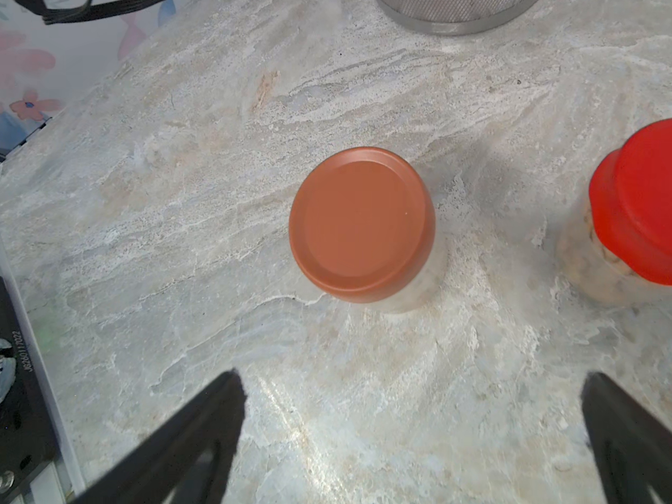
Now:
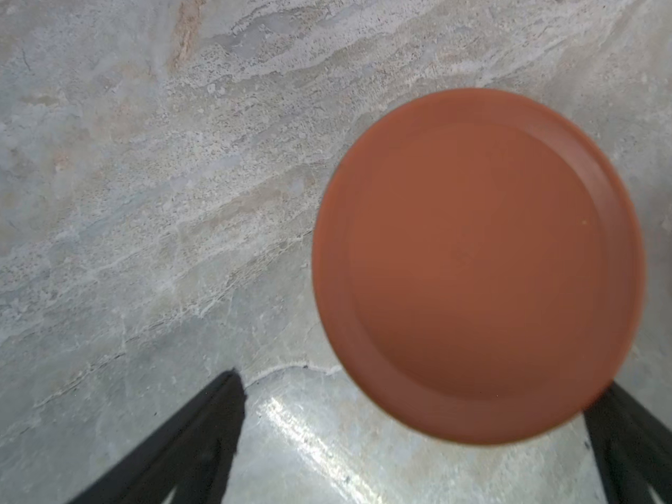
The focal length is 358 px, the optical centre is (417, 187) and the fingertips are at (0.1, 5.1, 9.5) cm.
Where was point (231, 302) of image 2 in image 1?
[258, 254]
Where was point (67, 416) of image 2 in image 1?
[156, 307]
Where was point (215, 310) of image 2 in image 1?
[248, 257]
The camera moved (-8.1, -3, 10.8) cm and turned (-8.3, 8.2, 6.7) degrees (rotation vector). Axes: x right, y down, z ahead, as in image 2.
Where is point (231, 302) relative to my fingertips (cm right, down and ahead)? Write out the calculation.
Same point in image 1: (258, 254)
Lens distortion: small
Corrected for the turn = (258, 254) rotated by (8.3, -8.2, -6.7) degrees = (203, 227)
Parallax in y = 227 - 302 = -75 px
Pixels from centre = 227 - 187 = 40 px
Depth = (focal length × move down - pixels from centre × move ahead) / parallax = (358 × (-3) - 40 × 10.8) / (-75) = (-1074 - 432) / (-75) = -1506 / (-75) = 20.1 cm
Right of the camera ≈ -10.5 cm
Down from the camera ≈ 6.0 cm
Offset = (right, down, depth) - fingertips = (-10.5, 6.0, 20.1) - (0.1, 5.1, 9.5) = (-10.6, 0.9, 10.6) cm
Between the fingers? no
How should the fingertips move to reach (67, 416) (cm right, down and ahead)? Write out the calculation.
Same point in image 1: (156, 307)
Lens distortion: small
Corrected for the turn = (156, 307) rotated by (8.3, -8.2, -6.7) degrees = (98, 297)
Parallax in y = 297 - 416 = -119 px
Pixels from centre = 297 - 187 = 110 px
Depth = (focal length × move down - pixels from centre × move ahead) / parallax = (358 × (-3) - 110 × 10.8) / (-119) = (-1074 - 1188) / (-119) = -2262 / (-119) = 19.0 cm
Right of the camera ≈ -18.6 cm
Down from the camera ≈ 11.4 cm
Offset = (right, down, depth) - fingertips = (-18.6, 11.4, 19.0) - (0.1, 5.1, 9.5) = (-18.7, 6.3, 9.5) cm
Between the fingers? no
